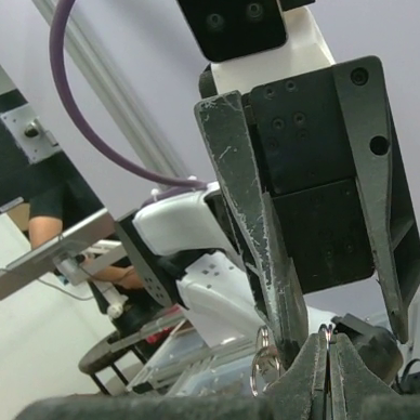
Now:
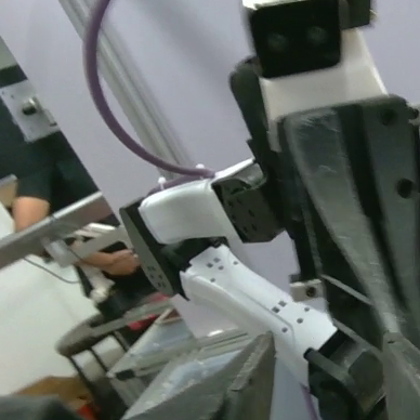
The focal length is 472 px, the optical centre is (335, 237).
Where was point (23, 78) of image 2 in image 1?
[23, 102]
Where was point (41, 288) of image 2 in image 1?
[59, 307]
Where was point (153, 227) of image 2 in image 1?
[148, 239]
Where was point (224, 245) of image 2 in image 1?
[220, 252]
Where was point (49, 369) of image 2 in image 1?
[73, 388]
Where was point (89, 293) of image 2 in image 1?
[105, 310]
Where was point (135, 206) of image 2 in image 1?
[130, 218]
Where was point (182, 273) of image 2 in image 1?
[178, 282]
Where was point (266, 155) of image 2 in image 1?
moved
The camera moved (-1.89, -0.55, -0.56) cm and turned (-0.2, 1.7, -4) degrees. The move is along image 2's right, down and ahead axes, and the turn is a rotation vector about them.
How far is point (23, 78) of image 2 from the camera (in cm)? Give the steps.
Match in image 1: (23, 102)
Lens distortion: too large to triangulate
Estimated depth ≈ 108.2 cm
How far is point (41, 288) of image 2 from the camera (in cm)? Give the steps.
Match in image 1: (59, 307)
Lens distortion: small
Without the rotation = (59, 307) rotated by (0.2, -1.7, 4) degrees = (36, 286)
Disparity in x = 36 - 41 = -5 px, too small to triangulate
Estimated depth ≈ 257.9 cm
